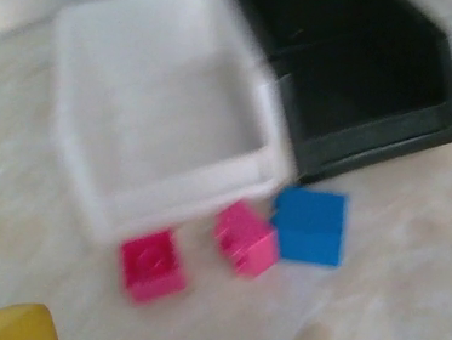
- Would tapping the blue cube at (309, 220) from the right move it closer to the middle of the image?
[a] no [b] yes
- b
- Suppose a fan blew on the blue cube at (309, 220) from the side that faces the centre of the picture. Which way would it get pushed, left or right?
[a] right [b] left
- a
